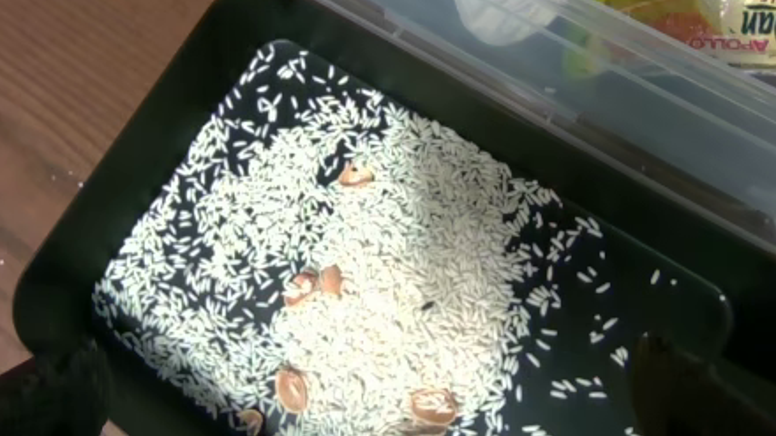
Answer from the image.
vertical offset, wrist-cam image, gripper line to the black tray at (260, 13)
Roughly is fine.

up 16 millimetres

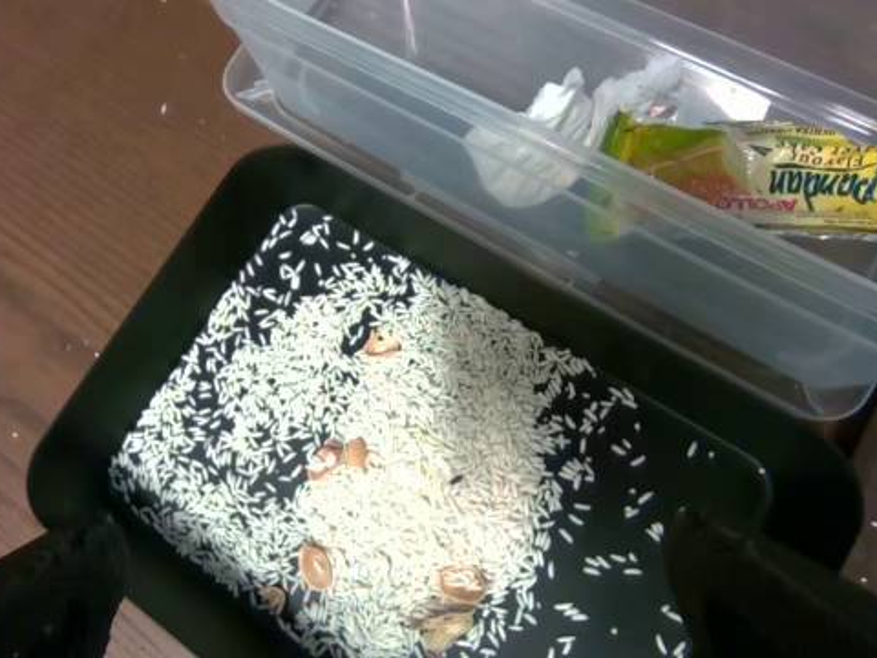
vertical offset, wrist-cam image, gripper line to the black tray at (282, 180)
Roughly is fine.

up 14 millimetres

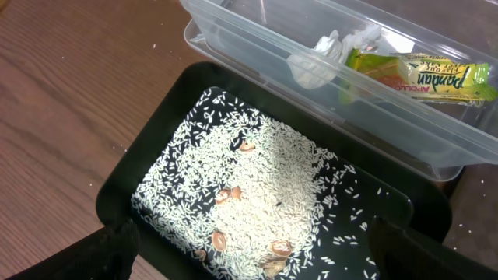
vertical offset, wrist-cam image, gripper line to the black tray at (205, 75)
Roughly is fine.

up 16 millimetres

